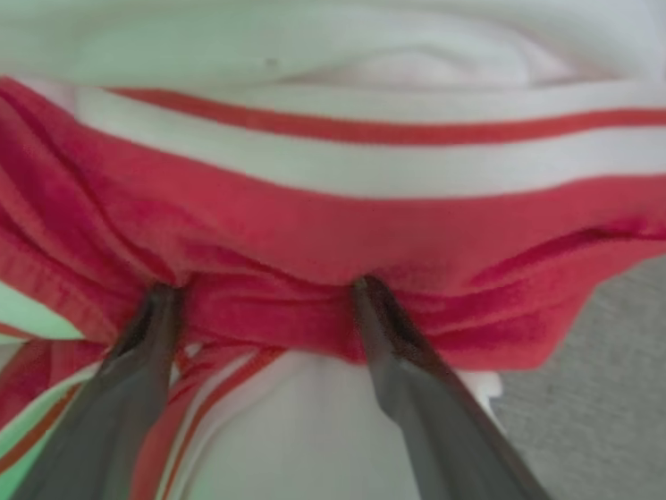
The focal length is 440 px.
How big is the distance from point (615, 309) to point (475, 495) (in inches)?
3.56

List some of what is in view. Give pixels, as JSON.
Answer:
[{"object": "garment", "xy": [329, 220]}]

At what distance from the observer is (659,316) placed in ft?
0.44

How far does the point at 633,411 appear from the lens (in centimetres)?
13.0

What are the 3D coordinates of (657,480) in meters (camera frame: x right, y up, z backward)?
(0.088, -0.063, -0.132)

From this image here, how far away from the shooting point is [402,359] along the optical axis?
0.267 feet

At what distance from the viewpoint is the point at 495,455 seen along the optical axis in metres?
0.07

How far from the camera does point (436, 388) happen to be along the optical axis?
0.249 ft

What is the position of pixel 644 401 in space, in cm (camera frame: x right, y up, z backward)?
(8.4, -4.1, -13.1)

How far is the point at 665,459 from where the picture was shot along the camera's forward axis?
0.13m

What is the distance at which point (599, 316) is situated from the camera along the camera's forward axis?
13.0cm

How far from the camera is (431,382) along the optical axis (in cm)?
7.7
